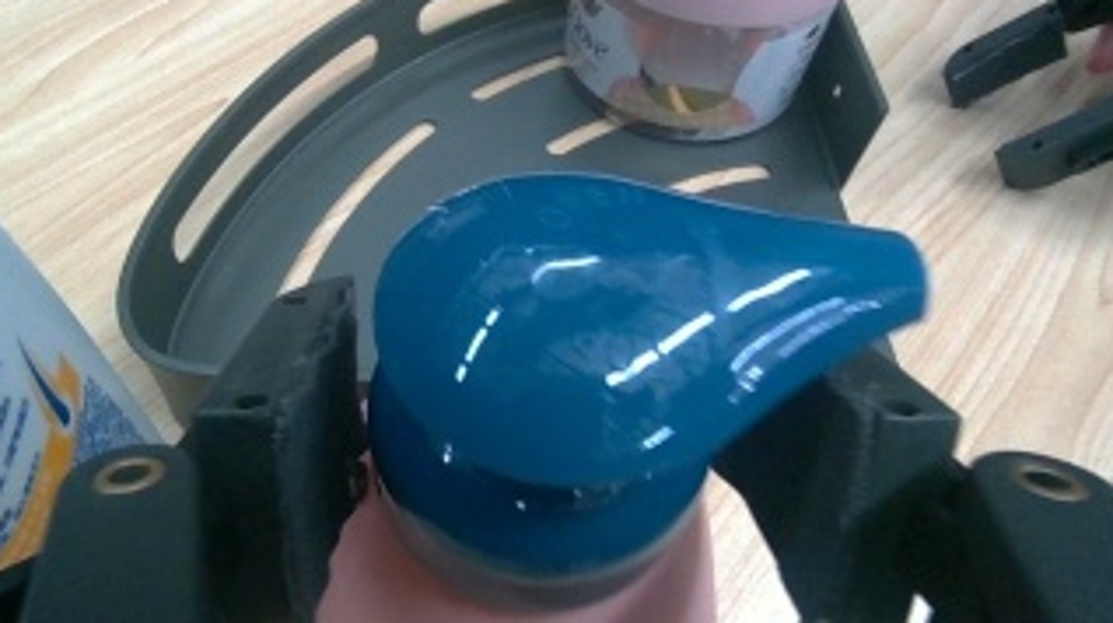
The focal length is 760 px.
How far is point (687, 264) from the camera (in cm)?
7.4
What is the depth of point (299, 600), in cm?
7.7
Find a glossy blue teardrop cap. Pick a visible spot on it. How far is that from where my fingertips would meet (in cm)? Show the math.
Where the fingertips would meet: at (534, 366), depth: about 11.4 cm
Glossy blue teardrop cap: at (610, 313), depth: about 7.2 cm
Ahead = object depth - fingertip depth = 7.2 - 11.4 = -4.2 cm
Right of the fingertips: about 0.4 cm
Down from the fingertips: about -0.8 cm
Distance = sqrt(ahead^2 + right^2 + down^2) = sqrt((-4.2)^2 + 0.4^2 + (-0.8)^2) = 4.3 cm
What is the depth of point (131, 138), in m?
0.28
